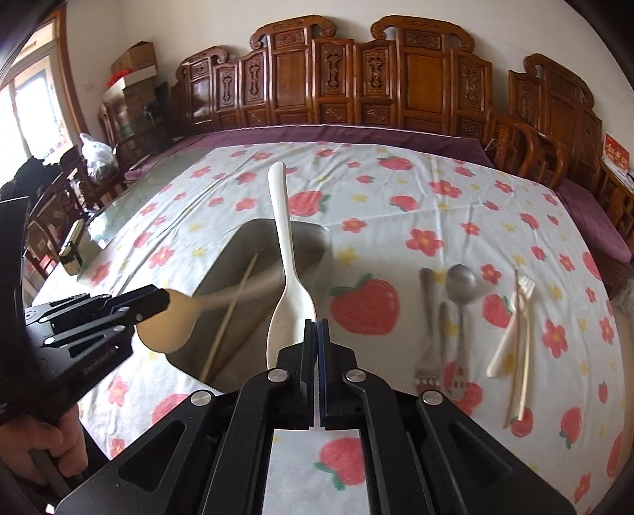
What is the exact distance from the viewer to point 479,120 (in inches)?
32.24

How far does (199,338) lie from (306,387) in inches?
8.28

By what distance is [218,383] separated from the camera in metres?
0.221

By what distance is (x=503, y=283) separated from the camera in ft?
0.855

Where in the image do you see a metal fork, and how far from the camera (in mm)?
(430, 317), 247 mm

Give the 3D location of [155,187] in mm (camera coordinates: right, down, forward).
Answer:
(-484, -240, 595)

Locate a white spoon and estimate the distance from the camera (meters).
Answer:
[289,277], 0.143 meters

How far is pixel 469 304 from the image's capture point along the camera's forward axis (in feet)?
0.818

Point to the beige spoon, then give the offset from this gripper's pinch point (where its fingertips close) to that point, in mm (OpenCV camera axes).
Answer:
(167, 321), offset (-119, 7, 36)

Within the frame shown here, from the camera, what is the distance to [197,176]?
0.577 m

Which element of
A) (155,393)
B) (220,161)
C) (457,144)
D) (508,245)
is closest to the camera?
(155,393)

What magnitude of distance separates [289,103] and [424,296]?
1311 mm

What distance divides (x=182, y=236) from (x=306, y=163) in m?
0.317

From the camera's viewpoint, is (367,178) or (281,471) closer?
(281,471)

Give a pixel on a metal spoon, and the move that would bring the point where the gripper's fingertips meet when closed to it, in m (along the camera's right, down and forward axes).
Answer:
(462,285), offset (0.175, -0.014, 0.126)

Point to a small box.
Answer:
(73, 246)

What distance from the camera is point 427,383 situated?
0.655 ft

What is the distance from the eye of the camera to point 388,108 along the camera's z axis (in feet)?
3.214

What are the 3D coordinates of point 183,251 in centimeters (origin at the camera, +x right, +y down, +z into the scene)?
(-22.3, -2.7, 36.9)

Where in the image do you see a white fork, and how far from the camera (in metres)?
[502,348], 0.202 metres

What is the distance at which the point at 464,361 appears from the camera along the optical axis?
207 millimetres

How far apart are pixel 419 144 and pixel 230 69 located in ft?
4.044

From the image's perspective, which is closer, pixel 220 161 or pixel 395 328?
pixel 395 328
